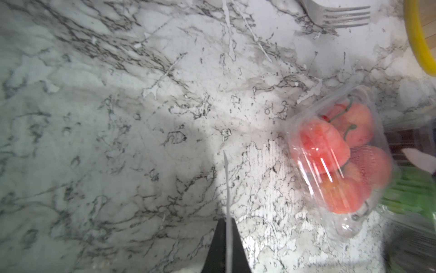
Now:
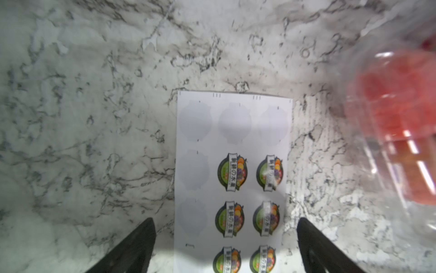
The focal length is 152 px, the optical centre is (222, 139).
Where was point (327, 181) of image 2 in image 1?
[286, 202]
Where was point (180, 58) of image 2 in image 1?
[177, 107]
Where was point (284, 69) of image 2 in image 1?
[254, 121]
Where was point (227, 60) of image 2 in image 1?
[215, 111]
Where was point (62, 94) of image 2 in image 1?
[42, 133]
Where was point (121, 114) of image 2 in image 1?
[114, 154]
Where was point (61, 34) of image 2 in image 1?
[52, 74]
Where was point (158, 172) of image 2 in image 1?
[150, 210]
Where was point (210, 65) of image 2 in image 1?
[202, 114]
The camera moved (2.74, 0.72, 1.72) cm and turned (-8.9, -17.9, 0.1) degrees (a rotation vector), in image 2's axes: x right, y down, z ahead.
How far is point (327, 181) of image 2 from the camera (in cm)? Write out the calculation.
Match in image 1: (286, 202)
Lens distortion: small
Corrected for the turn = (286, 202) rotated by (8.9, 17.9, -0.1) degrees = (347, 185)
Disparity in x = 347 - 327 = 20 px
Pixels from centre = 347 - 222 = 125 px
Depth = (focal length * move right - pixels from centre * move ahead) / disparity = (152 * 2.74 - 125 * 1.72) / 20 = (416.48 - 215) / 20 = 201.48 / 20 = 10.1 cm
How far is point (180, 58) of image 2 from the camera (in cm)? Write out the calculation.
Match in image 1: (177, 107)
Lens distortion: small, but non-square pixels can throw off triangulation
Depth ~ 9.2 cm
